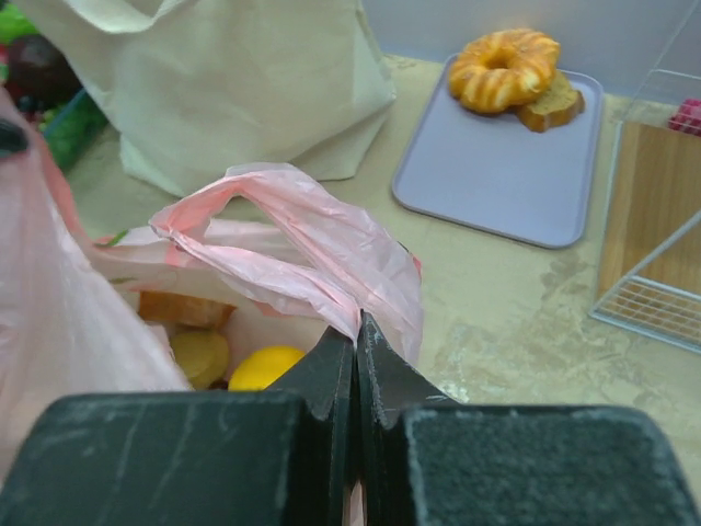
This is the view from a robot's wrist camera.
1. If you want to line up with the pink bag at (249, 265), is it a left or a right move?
left
